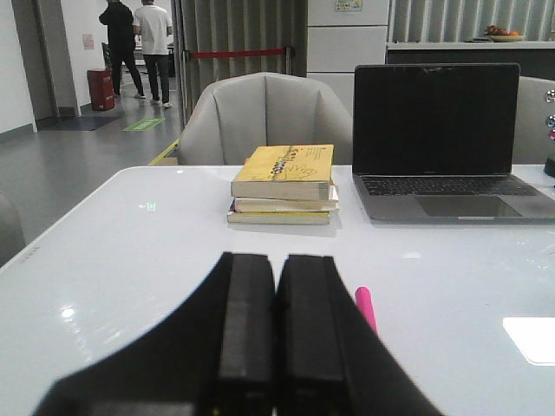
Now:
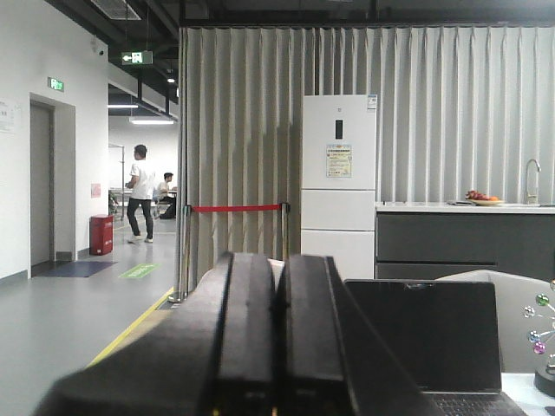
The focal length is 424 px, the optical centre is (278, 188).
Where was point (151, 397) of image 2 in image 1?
on the gripper
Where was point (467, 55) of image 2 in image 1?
out of view
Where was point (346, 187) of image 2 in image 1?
[356, 23]
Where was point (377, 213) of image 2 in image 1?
[388, 52]
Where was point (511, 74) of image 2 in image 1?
out of view
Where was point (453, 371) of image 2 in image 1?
[463, 156]
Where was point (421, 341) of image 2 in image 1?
[432, 128]
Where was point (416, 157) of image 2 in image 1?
out of view
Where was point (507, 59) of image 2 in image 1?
out of view
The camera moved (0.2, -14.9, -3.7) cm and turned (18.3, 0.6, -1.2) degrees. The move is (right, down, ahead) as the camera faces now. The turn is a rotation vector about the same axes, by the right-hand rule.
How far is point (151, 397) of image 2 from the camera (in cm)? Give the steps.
In image 1: it moves with the camera, so can't triangulate
Depth by eye: about 6.6 cm
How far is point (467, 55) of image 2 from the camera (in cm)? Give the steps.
In image 1: out of view, so can't triangulate
Depth by eye: about 409.5 cm
